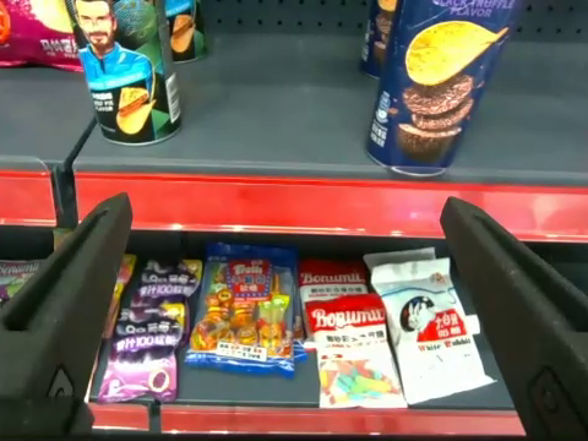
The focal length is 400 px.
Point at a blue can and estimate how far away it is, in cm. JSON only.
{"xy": [430, 85], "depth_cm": 24.0}
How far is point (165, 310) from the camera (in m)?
0.66
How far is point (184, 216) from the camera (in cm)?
28.8
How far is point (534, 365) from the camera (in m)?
0.08
